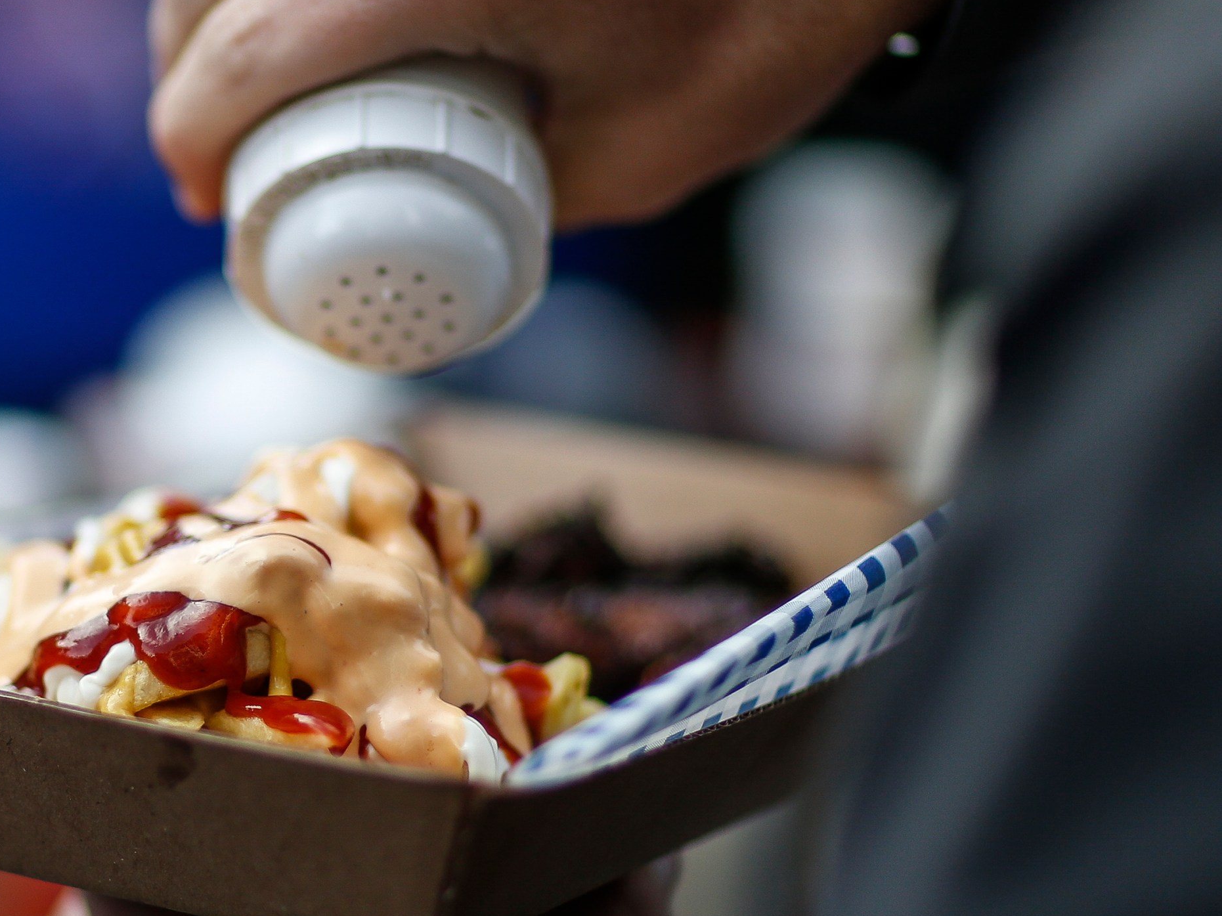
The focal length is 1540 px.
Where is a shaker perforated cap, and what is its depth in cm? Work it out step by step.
Position in the image: (394, 214)
Opposite edges: (230, 274), (543, 163)
Size in pixels = sqrt((543 - 230)**2 + (274 - 163)**2) = 332 px
True size ~ 6.6 cm
Depth = focal length * true size / size in pixels = 1540 * 6.6 / 332 = 30.6 cm
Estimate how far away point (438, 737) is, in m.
0.262
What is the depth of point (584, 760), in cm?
23.2
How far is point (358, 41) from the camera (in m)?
0.303
